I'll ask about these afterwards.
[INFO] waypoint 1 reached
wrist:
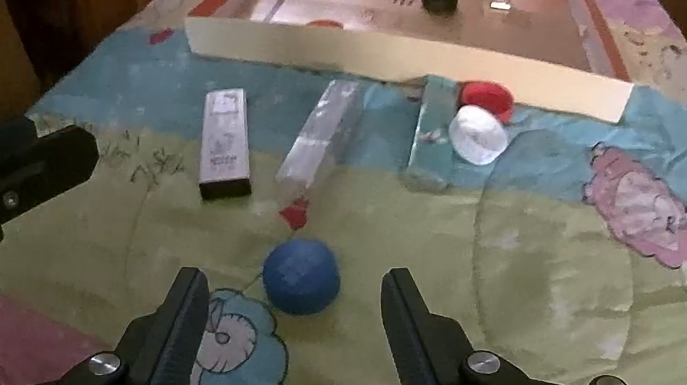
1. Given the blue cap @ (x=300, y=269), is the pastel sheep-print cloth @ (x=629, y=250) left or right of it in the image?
right
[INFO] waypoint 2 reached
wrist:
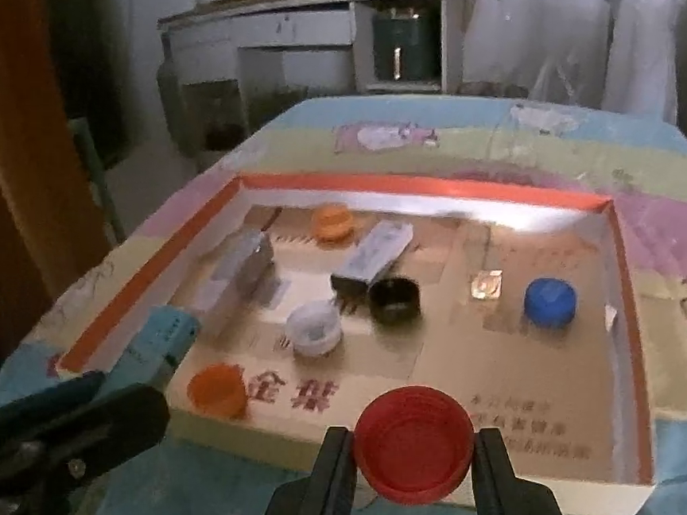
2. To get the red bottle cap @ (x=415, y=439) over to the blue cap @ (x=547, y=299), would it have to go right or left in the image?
right
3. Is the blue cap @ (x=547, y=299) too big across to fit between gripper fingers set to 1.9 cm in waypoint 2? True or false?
true
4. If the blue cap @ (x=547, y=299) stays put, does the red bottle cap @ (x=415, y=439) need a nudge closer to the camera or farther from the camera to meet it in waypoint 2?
farther
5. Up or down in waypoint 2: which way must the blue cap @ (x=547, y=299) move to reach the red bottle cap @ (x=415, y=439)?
down
